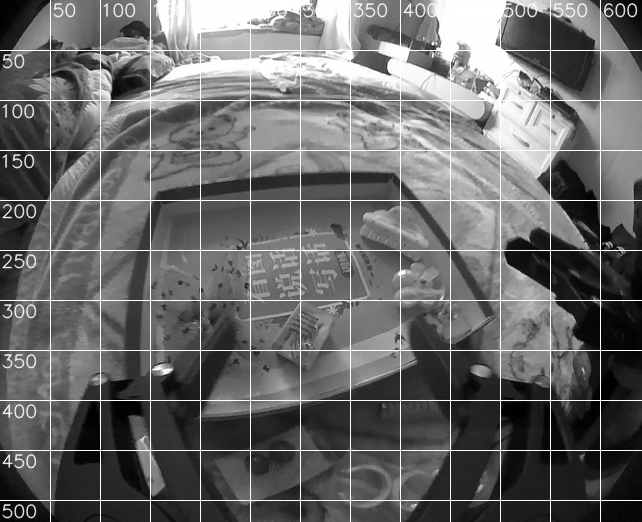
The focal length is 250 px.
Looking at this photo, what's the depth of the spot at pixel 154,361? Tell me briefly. 15 centimeters.
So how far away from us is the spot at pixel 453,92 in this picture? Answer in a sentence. It's about 132 centimeters away.
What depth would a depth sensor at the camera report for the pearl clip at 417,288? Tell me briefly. Maybe 21 centimeters.
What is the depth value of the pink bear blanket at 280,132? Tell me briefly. About 42 centimeters from the camera.
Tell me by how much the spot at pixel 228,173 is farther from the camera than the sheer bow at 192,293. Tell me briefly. By about 15 centimeters.
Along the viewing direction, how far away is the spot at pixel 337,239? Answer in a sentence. I'd estimate 26 centimeters.
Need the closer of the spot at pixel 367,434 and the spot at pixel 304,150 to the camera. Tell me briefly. Closer: the spot at pixel 367,434
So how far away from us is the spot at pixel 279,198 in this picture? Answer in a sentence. The depth is 29 centimeters.
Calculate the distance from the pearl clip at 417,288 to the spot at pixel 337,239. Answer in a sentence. My estimate is 10 centimeters.
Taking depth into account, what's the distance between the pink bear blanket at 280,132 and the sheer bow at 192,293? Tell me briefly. About 36 centimeters.
